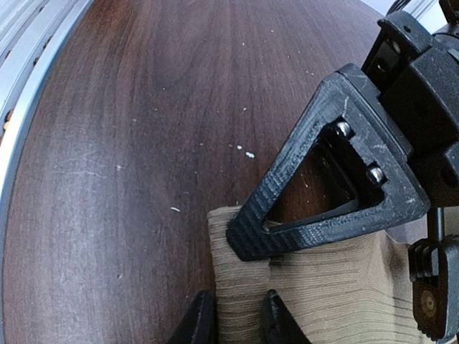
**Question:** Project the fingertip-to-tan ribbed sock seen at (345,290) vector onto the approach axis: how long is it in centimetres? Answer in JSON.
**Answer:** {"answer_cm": 1.4}

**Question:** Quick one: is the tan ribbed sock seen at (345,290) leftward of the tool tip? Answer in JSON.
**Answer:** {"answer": false}

